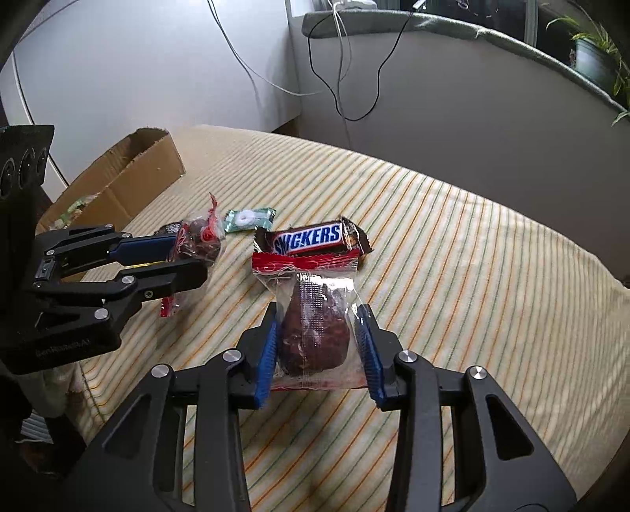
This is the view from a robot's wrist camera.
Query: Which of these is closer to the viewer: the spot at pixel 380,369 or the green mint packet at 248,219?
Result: the spot at pixel 380,369
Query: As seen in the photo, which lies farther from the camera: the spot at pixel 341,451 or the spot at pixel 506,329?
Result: the spot at pixel 506,329
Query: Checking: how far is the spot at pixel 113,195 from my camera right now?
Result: 19.8 cm
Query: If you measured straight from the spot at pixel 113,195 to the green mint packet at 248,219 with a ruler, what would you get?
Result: 17.3 cm
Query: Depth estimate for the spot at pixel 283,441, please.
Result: 10.4 cm
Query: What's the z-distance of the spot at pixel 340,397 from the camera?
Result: 12.0 cm
